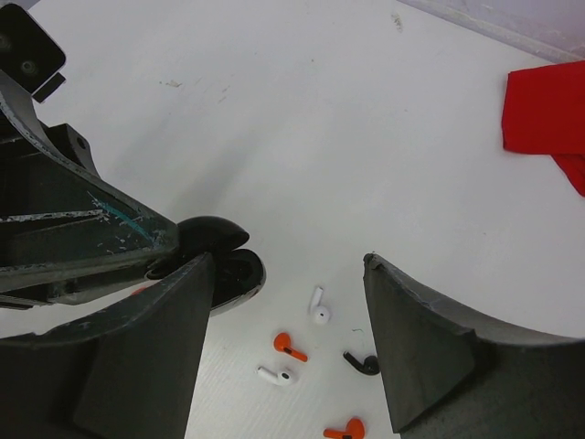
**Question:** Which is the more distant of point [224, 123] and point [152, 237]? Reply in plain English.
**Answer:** I'd go with point [224, 123].

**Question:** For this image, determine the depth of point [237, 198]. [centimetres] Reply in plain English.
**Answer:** 37.2 cm from the camera.

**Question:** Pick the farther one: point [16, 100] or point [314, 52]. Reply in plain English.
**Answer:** Point [314, 52], I'd say.

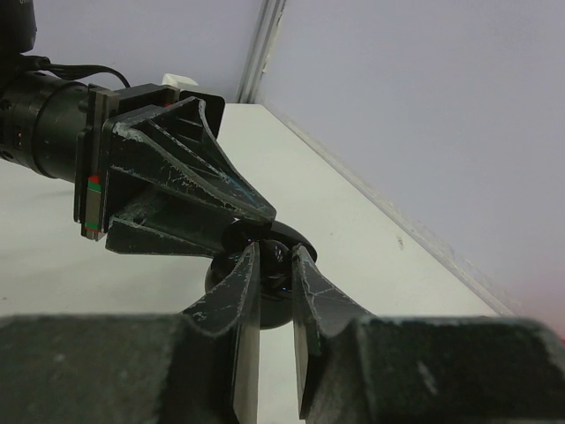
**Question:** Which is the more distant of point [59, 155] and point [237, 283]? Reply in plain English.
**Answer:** I'd go with point [59, 155].

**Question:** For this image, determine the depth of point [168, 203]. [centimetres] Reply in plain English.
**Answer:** 18.7 cm from the camera.

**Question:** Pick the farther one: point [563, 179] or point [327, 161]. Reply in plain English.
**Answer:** Point [327, 161], I'd say.

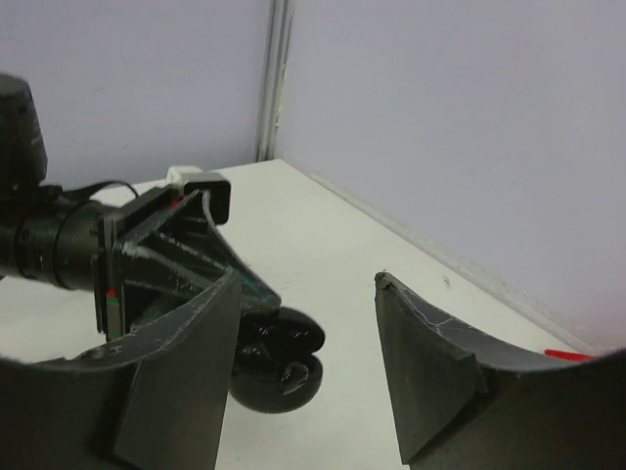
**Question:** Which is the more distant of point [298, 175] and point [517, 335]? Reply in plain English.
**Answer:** I'd go with point [298, 175].

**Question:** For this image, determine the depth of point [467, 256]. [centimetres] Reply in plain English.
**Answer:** 57.2 cm from the camera.

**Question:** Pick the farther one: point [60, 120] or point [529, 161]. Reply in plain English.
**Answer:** Point [60, 120], I'd say.

